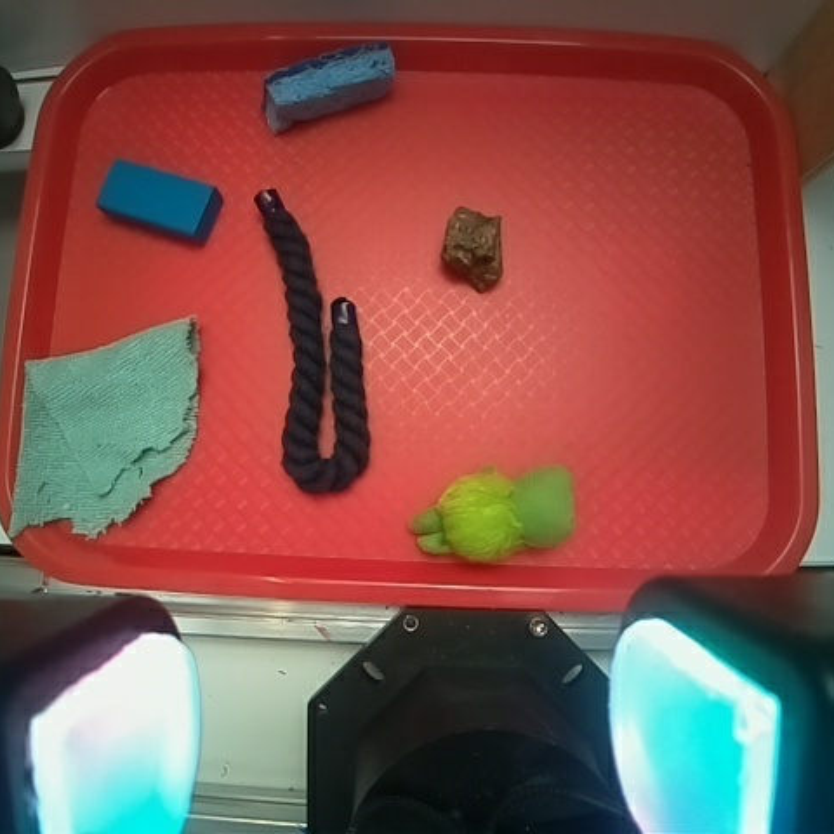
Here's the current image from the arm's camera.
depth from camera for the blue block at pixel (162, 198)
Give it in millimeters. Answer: 325 millimeters.
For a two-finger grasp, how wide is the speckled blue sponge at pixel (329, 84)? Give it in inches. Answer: 1.3 inches.
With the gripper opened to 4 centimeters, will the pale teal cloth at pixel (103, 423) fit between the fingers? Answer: No.
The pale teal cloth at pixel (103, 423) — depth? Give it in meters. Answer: 0.318 meters.
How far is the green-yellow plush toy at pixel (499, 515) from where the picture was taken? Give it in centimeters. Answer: 28.9 centimeters.
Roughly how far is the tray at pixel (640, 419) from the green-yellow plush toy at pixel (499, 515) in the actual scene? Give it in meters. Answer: 0.104 meters.
